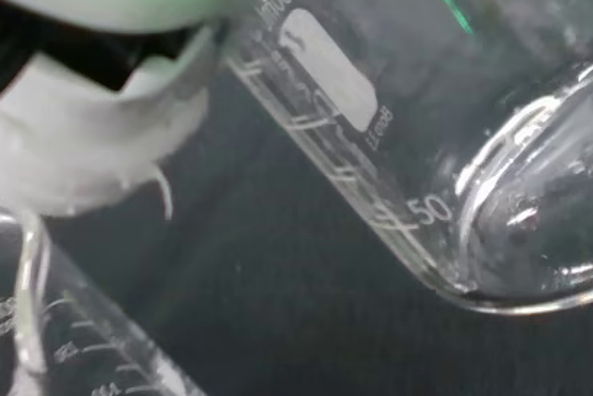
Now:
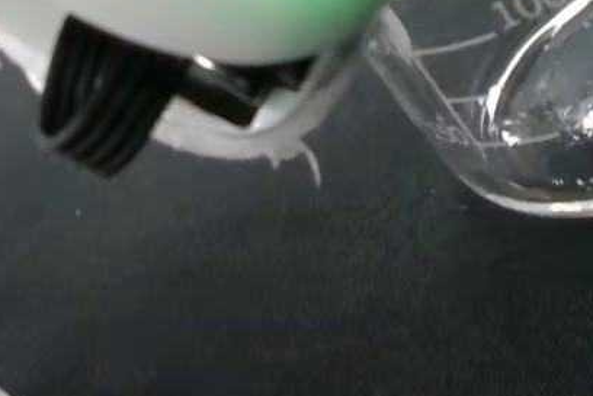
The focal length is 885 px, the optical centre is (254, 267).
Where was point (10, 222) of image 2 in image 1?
[162, 265]
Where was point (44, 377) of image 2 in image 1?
out of view
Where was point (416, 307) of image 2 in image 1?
out of view
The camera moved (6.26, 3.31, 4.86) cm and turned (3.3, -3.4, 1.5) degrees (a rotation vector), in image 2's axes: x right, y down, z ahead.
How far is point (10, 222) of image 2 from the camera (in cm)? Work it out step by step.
In image 1: (162, 265)
Lens distortion: small
With the camera's turn undone = (162, 265) rotated by (-3.3, 3.4, -1.5) degrees = (215, 318)
Parallax in x = 215 - 10 = 205 px
Pixels from centre = 215 - 254 = -39 px
Depth = (focal length * move right - pixels from centre * move ahead) / parallax = (885 * 6.26 - (-39) * 4.86) / 205 = (5540.1 - (-189.54)) / 205 = 5729.64 / 205 = 27.9 cm
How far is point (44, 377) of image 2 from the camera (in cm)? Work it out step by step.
In image 1: out of view, so can't triangulate
Estimated depth ≈ 19.5 cm
